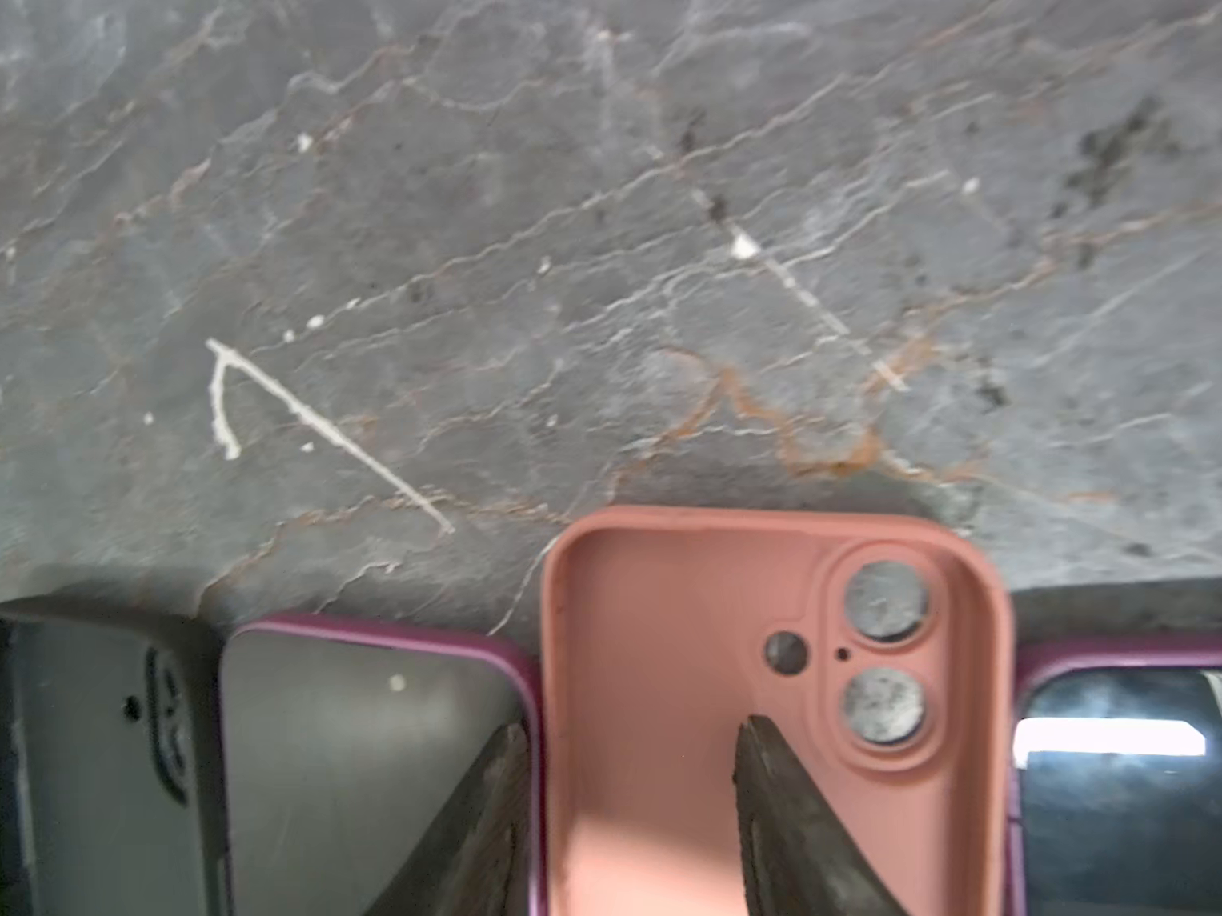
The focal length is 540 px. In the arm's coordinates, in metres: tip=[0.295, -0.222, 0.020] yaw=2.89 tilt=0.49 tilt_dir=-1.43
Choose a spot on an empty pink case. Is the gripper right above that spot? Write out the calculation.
Empty pink case: at (698, 597)
Going straight down, the gripper lands at: (639, 741)
Error right in the picture ≈ 0.012 m
Error up in the picture ≈ 0.027 m
Picture right, in the arm's axes = (cos(yaw), sin(yaw)) = (cos(2.89), sin(2.89)) = (-0.969, 0.249)
Picture up, in the arm's axes = (-sin(yaw), cos(yaw)) = (-0.249, -0.969)
Move = error right * picture right + error up * picture up = 0.012 * (-0.969, 0.249) + 0.027 * (-0.249, -0.969) = (-0.018, -0.023) m
Goal = tip + move = (0.295, -0.222) + (-0.018, -0.023) = (0.277, -0.245) m
Distance to move = sqrt((-0.018)^2 + (-0.023)^2) = 0.029 m
Lined up (within 0.02 m)? 0.029 >= 0.02, so no
